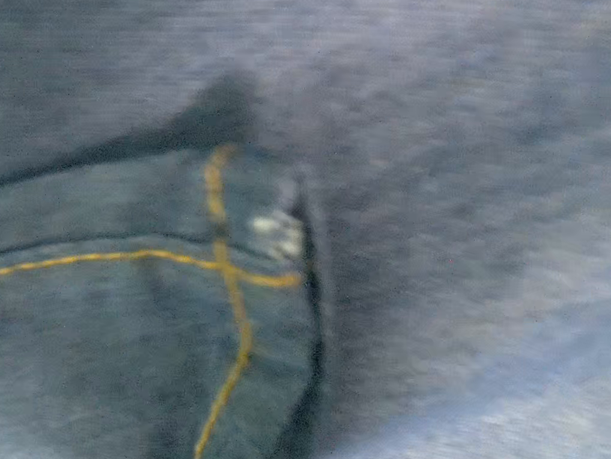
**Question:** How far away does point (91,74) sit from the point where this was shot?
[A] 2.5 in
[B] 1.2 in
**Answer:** [A] 2.5 in

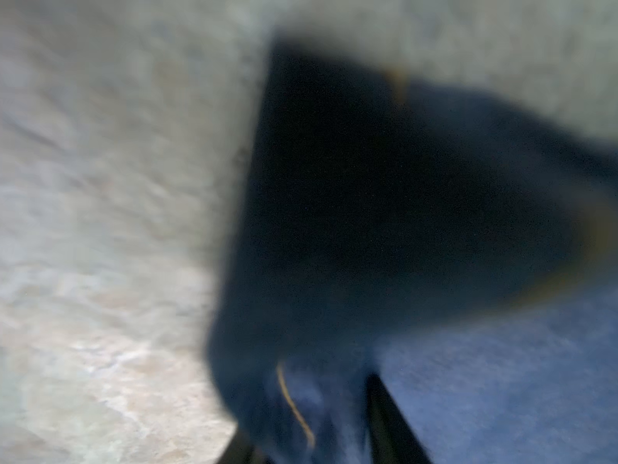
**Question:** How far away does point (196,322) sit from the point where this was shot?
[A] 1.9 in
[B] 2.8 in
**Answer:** [B] 2.8 in

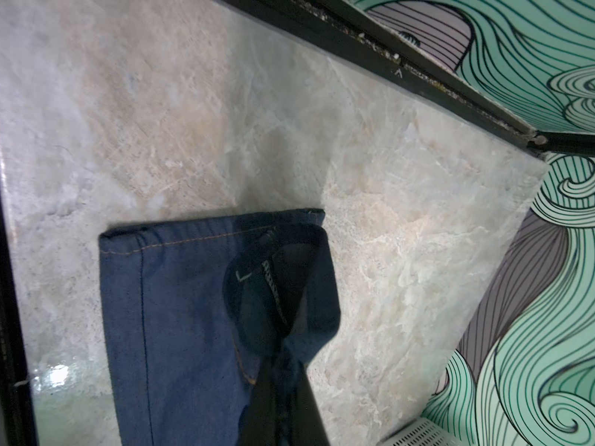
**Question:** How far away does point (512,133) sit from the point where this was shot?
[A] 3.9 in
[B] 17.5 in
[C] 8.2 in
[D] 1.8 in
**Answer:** [B] 17.5 in

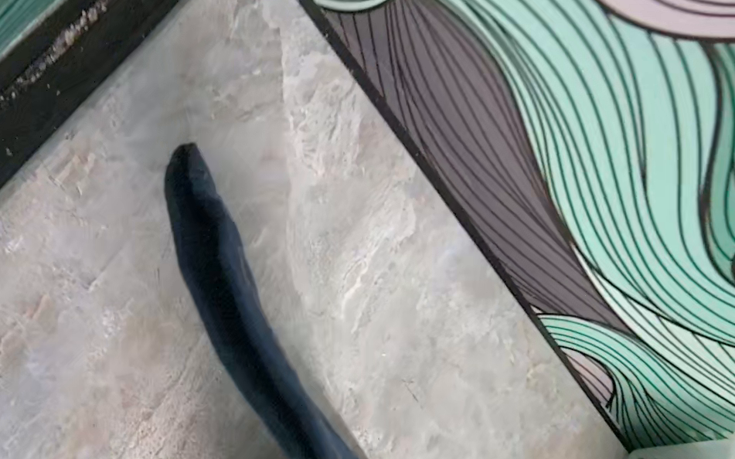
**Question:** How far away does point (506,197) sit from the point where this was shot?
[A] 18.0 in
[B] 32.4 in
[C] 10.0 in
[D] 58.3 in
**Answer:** [A] 18.0 in

